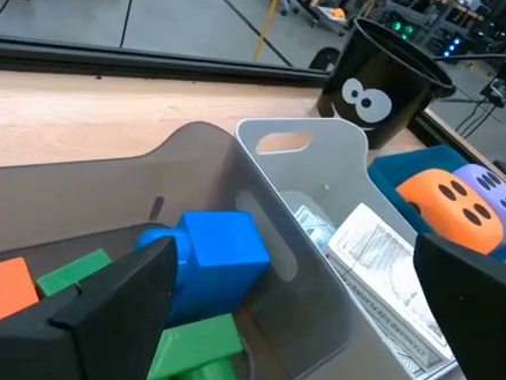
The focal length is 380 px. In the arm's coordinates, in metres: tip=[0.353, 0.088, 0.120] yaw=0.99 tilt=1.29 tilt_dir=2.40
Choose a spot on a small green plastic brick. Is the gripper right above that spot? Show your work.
Small green plastic brick: pixel (198, 343)
Where the gripper would land: (181, 369)
Offset right in the image ≈ 0.005 m
Offset up in the image ≈ 0.013 m
Image right, in the arm's axes = (cos(yaw), sin(yaw)) = (cos(0.99), sin(0.99)) = (0.549, 0.836)
Image up, in the arm's axes = (-sin(yaw), cos(yaw)) = (-0.836, 0.549)
Move = offset right * image right + offset up * image up = 0.005 * (0.549, 0.836) + 0.013 * (-0.836, 0.549) = (-0.008, 0.011) m
Goal = tip + move = (0.353, 0.088) + (-0.008, 0.011) = (0.345, 0.099) m
Length of the move = sqrt((-0.008)^2 + 0.011^2) = 0.014 m
Lined up (within 0.02 m)? 0.014 < 0.02, so yes
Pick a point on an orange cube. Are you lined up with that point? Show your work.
Orange cube: pixel (444, 200)
Where the gripper would land: (181, 369)
Offset right in the image ≈ 0.167 m
Offset up in the image ≈ 0.142 m
Image right, in the arm's axes = (cos(yaw), sin(yaw)) = (cos(0.99), sin(0.99)) = (0.549, 0.836)
Image up, in the arm's axes = (-sin(yaw), cos(yaw)) = (-0.836, 0.549)
Move = offset right * image right + offset up * image up = 0.167 * (0.549, 0.836) + 0.142 * (-0.836, 0.549) = (-0.027, 0.218) m
Goal = tip + move = (0.353, 0.088) + (-0.027, 0.218) = (0.326, 0.306) m
Length of the move = sqrt((-0.027)^2 + 0.218^2) = 0.220 m
Lined up (within 0.02 m)? 0.220 >= 0.02, so no
